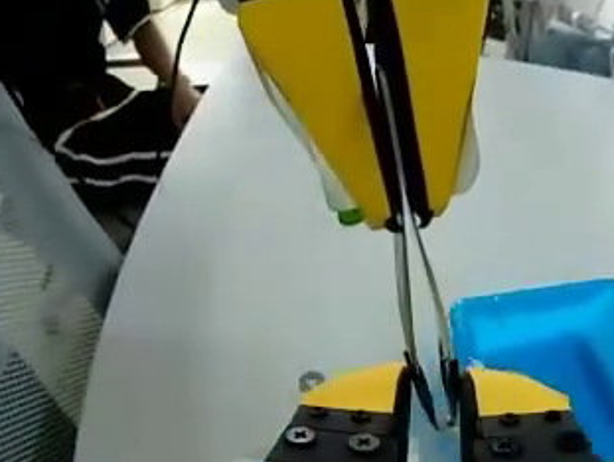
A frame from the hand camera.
Q1. So is the spot at pixel (474, 427) further from the camera than 30 mm, would you say? Reply YES or NO.
A1. YES

Q2. So is the spot at pixel (228, 141) further from the camera than 200 mm, would you say? Reply YES or NO.
A2. YES

Q3. So is the spot at pixel (555, 38) further from the camera than 900 mm, would you say? Reply YES or NO.
A3. YES

Q4. So is the spot at pixel (506, 312) further from the camera than 150 mm, would you say? Reply YES or NO.
A4. YES

Q5. So is the spot at pixel (182, 403) further from the camera than 500 mm, would you say? Reply YES or NO.
A5. NO

Q6. So is the spot at pixel (275, 68) further from the camera than 100 mm, would you say? Reply YES or NO.
A6. NO

Q7. For this image, determine the depth of the spot at pixel (265, 0). (in mm)
A7. 75 mm

